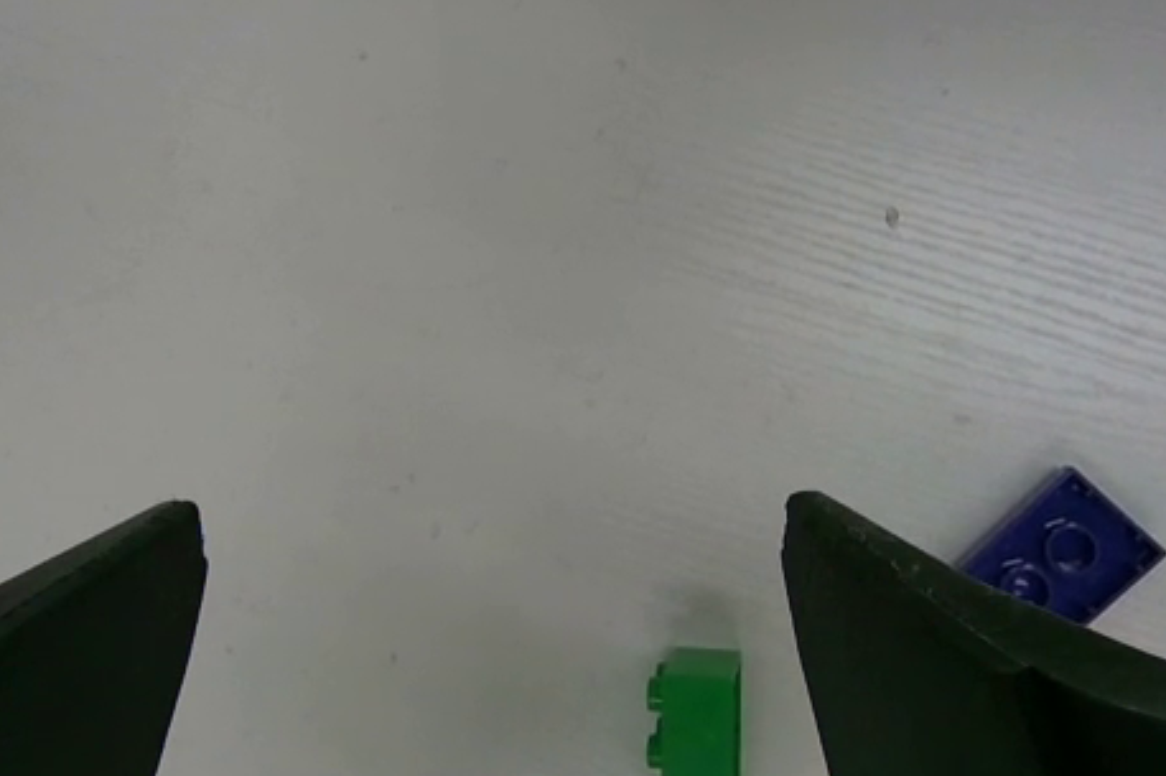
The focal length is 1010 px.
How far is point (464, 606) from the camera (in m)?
0.32
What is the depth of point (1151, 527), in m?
0.27
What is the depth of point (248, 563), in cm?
34.0
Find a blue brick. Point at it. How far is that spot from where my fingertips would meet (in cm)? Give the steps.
Where the fingertips would meet: at (491, 519), depth ≈ 14.9 cm
Blue brick: at (1067, 553), depth ≈ 26.4 cm
Ahead = object depth − fingertip depth = 26.4 − 14.9 = 11.5 cm
Right of the fingertips ≈ 14.8 cm
Down from the fingertips ≈ 2.4 cm
Total distance = √(ahead² + right² + down²) = √(11.5² + 14.8² + 2.4²) = 18.9 cm
